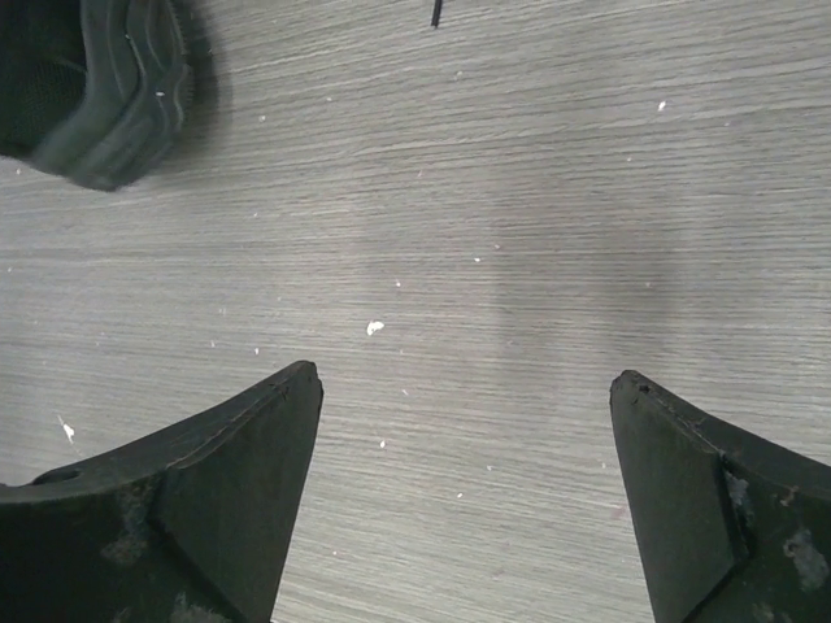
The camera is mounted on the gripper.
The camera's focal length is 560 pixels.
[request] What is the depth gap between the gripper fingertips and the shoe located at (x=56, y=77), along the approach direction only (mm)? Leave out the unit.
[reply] 186
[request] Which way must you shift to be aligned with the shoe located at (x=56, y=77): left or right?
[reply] left
